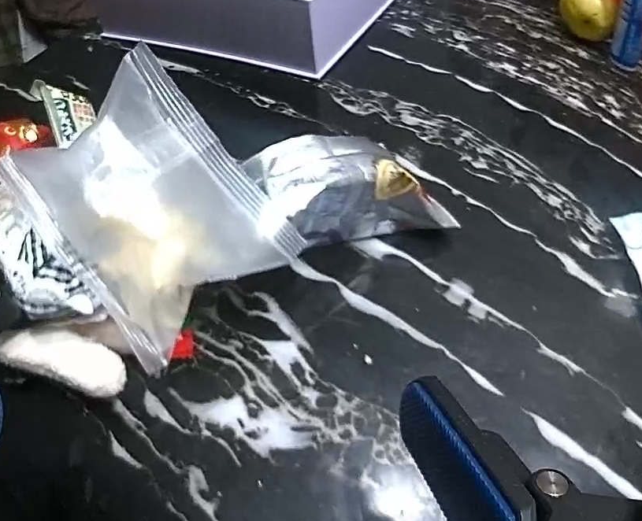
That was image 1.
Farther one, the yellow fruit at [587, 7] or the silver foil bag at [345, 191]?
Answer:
The yellow fruit lies farther out.
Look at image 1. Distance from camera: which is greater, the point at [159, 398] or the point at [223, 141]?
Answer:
It would be the point at [223, 141].
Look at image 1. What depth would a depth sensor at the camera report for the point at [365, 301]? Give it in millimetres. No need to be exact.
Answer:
The depth is 213 millimetres.
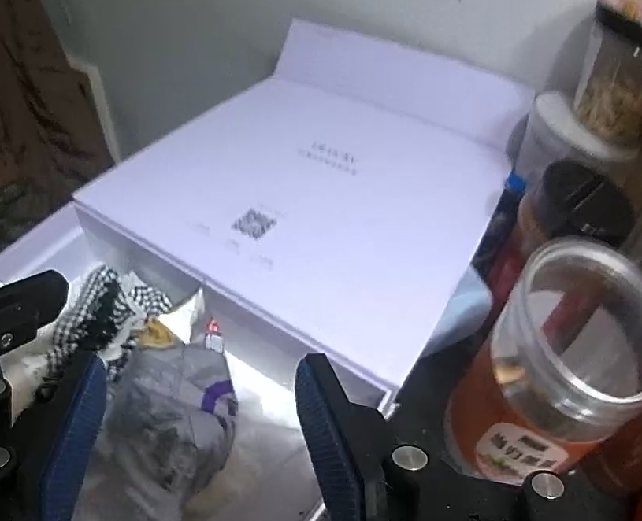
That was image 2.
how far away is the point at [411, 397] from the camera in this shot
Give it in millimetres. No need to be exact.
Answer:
Approximately 271 millimetres.
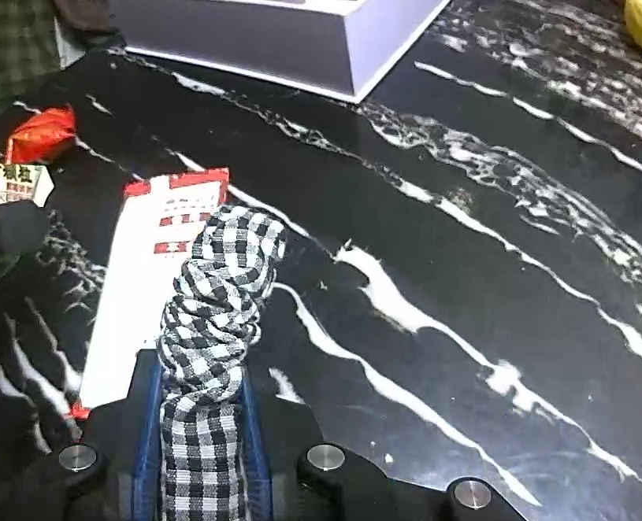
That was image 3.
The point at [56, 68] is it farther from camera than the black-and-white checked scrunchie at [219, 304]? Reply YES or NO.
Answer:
YES.
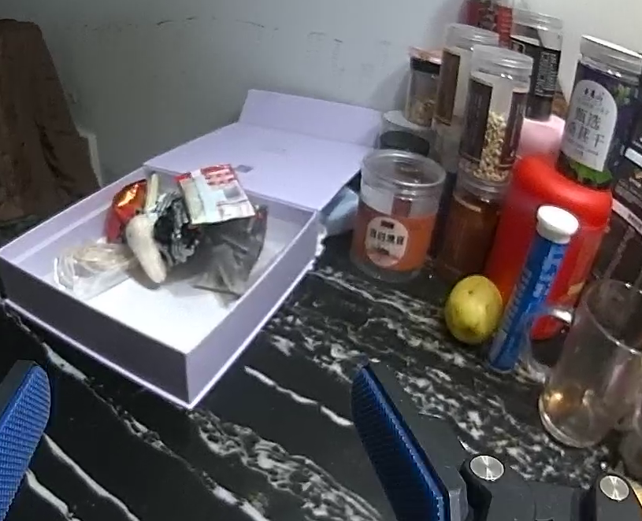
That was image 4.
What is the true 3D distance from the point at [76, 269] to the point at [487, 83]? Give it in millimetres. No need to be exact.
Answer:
I'd say 416 millimetres.
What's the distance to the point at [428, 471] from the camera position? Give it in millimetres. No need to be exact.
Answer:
85 millimetres, roughly.
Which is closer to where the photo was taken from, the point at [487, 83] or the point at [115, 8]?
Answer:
The point at [487, 83], I think.
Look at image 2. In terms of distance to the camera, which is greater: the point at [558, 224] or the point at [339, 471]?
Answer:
I'd go with the point at [558, 224].
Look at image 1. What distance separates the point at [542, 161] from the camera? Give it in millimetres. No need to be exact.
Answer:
About 263 millimetres from the camera.
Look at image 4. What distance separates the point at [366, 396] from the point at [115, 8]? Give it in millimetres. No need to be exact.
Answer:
The distance is about 935 millimetres.
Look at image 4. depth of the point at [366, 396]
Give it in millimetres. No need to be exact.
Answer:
About 115 millimetres from the camera.
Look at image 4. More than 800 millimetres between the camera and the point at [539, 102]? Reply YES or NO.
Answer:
NO.
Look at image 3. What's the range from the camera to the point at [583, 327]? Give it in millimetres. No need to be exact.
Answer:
It's roughly 181 millimetres from the lens.
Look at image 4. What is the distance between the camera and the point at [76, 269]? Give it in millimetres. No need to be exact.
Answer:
Looks like 410 millimetres.
